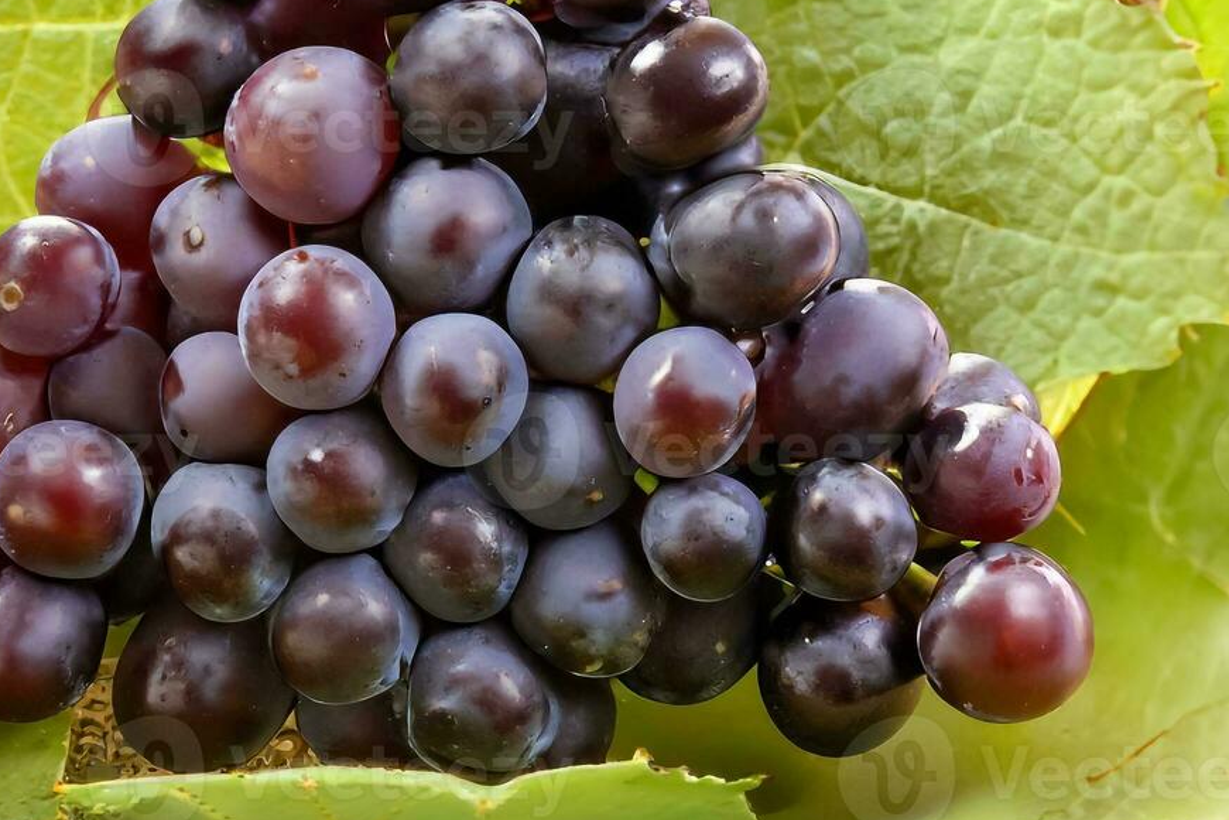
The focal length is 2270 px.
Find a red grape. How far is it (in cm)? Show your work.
Pixel: (314, 135)
Opposite edges: (278, 215), (348, 51)
Span in pixels = sqrt((348 - 278)^2 + (215 - 51)^2) = 178 px
True span ≈ 2.0 cm
Distance from the camera = focal length * true span / span in pixels = 2270 * 2.0 / 178 = 25.5 cm
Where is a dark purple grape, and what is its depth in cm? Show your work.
Pixel: (852, 373)
Opposite edges: (776, 440), (925, 307)
Span in pixels = sqrt((925 - 776)^2 + (440 - 307)^2) = 200 px
True span ≈ 2.3 cm
Distance from the camera = focal length * true span / span in pixels = 2270 * 2.3 / 200 = 26.1 cm
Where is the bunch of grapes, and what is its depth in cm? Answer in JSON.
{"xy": [437, 325], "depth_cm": 25.3}
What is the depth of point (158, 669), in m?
0.263
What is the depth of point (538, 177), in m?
0.272
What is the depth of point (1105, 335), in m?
0.312
